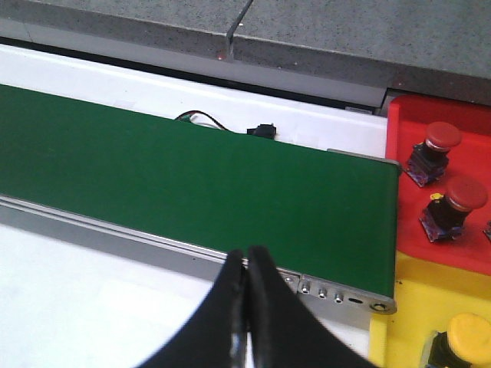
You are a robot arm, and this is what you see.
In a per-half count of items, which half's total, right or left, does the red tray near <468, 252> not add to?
left

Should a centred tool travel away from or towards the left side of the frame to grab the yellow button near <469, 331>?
away from

